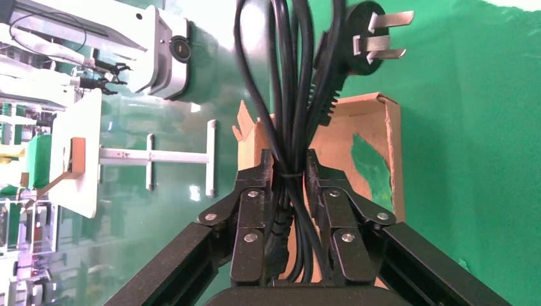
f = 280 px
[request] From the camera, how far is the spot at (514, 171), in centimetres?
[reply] 23.8
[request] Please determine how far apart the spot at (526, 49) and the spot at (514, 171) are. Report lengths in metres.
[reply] 0.108
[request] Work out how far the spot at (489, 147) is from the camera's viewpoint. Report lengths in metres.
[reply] 0.250
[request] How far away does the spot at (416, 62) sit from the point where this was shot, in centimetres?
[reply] 30.3
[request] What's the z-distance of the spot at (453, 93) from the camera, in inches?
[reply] 10.9
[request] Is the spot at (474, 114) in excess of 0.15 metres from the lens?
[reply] yep
